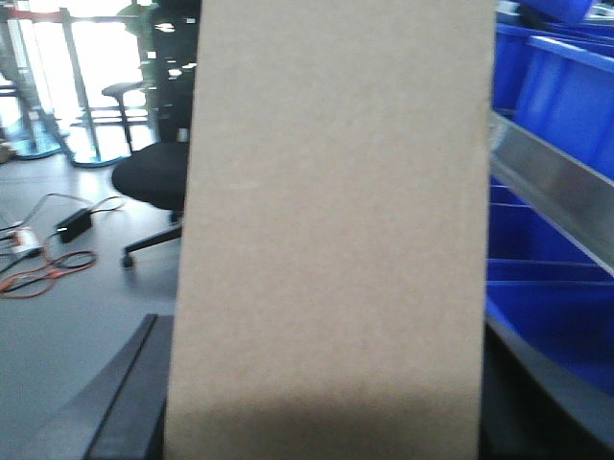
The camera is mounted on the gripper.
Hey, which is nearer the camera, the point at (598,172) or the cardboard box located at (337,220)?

the cardboard box located at (337,220)

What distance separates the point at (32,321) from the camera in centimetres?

approx. 149.7 cm

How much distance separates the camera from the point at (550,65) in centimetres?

approx. 77.7 cm

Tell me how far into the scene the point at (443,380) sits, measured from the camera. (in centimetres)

approx. 7.4 cm

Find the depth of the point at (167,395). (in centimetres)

approx. 7.6 cm

